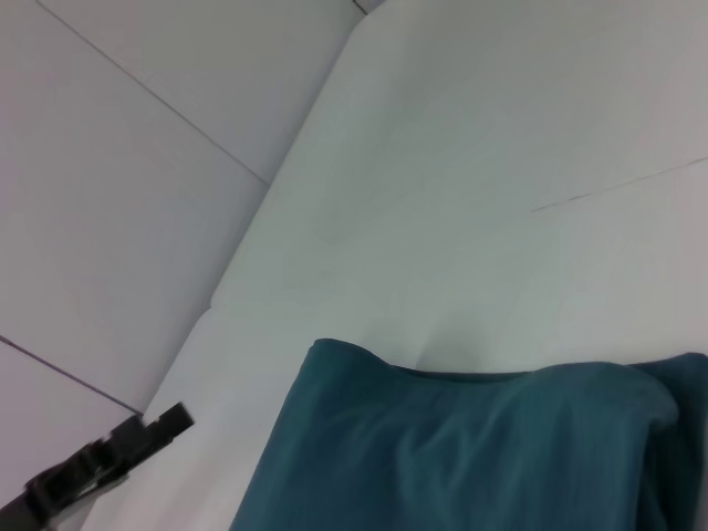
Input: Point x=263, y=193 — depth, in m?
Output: I'd say 1.076 m.
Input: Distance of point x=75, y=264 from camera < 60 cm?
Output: No
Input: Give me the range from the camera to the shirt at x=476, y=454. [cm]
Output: It's about 37.1 cm away.
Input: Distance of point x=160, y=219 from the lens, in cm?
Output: Somewhere near 97.1 cm.
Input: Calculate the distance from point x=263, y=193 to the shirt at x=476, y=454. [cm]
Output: Somewhere around 77.1 cm.
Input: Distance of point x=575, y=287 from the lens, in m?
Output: 0.402 m, roughly.
